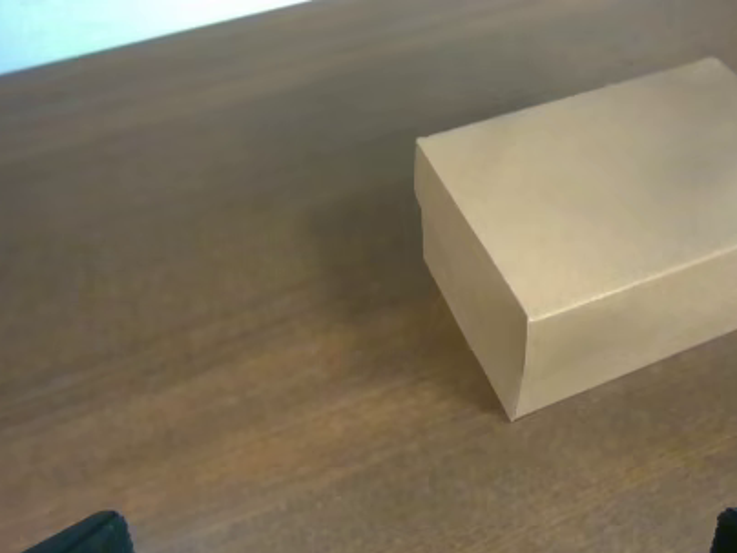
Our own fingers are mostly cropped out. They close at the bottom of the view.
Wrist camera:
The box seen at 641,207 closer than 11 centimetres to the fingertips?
no
